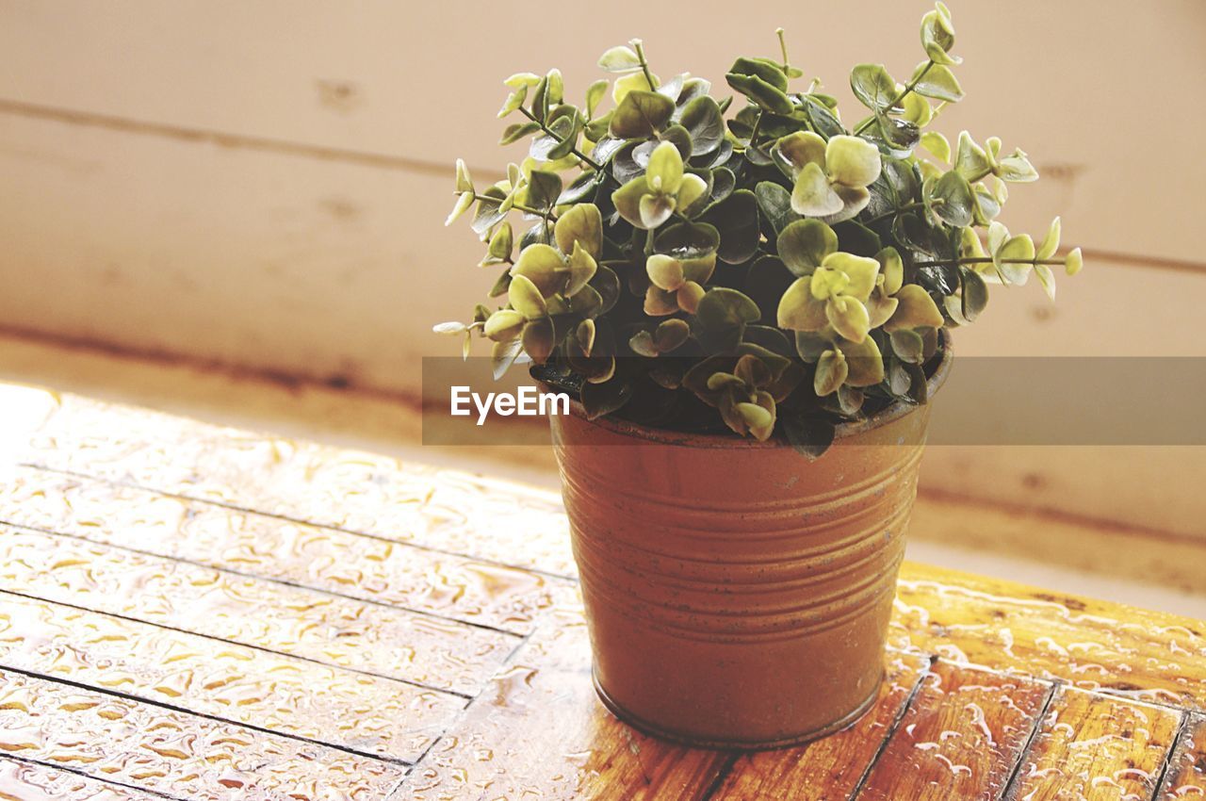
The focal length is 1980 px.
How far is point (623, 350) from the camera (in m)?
0.616
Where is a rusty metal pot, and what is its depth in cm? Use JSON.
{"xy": [740, 573], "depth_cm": 63.0}
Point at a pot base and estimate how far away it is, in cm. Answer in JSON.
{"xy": [733, 742], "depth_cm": 66.0}
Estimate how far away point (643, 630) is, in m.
0.654
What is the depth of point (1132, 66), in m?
0.971
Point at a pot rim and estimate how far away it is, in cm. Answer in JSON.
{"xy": [775, 440], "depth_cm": 60.8}
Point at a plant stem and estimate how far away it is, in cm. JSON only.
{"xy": [989, 261], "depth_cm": 61.5}
